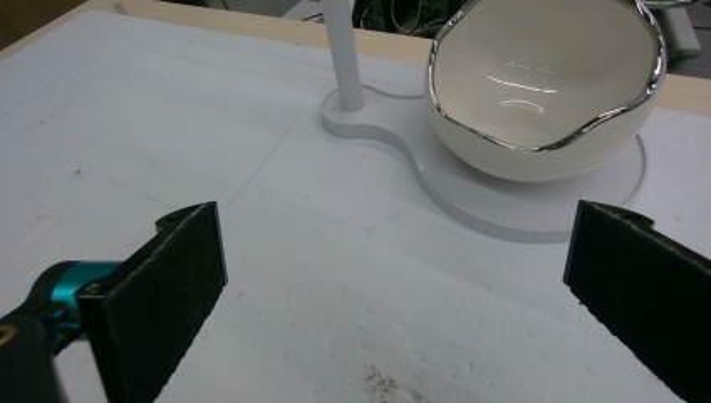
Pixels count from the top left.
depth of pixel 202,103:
0.380 metres.
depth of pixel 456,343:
0.213 metres.
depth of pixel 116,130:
0.369 metres.
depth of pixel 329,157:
0.314 metres.
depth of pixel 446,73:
0.252 metres.
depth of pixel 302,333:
0.226 metres.
